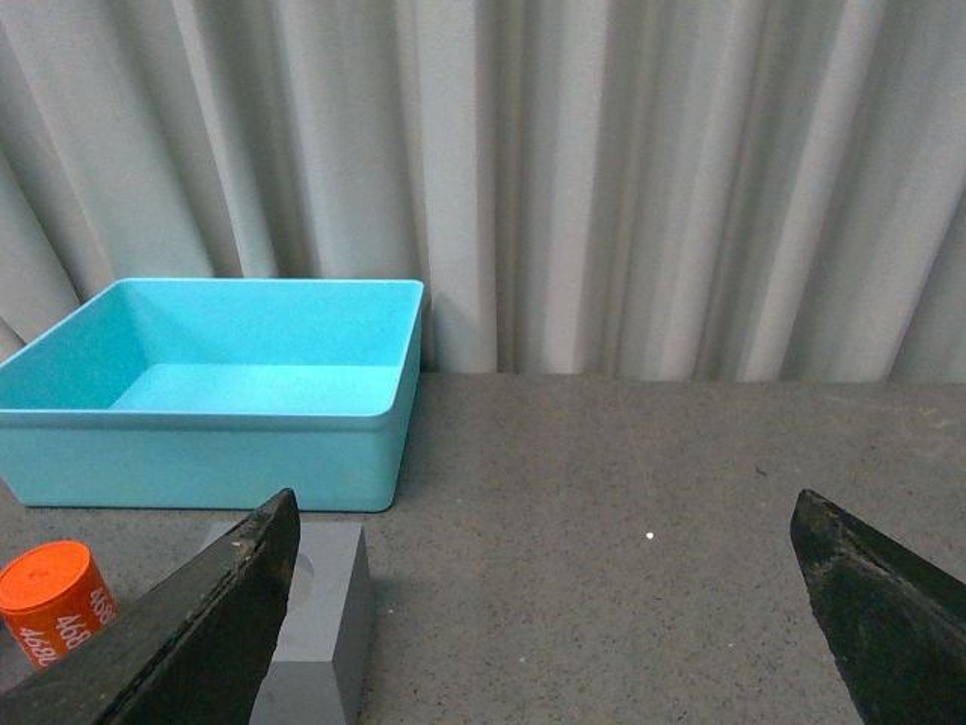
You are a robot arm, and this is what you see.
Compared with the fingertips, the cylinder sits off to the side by 22.8 centimetres to the left.
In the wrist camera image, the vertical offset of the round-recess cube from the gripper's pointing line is 18.5 centimetres down.
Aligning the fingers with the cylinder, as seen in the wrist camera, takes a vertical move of 18.7 centimetres down.
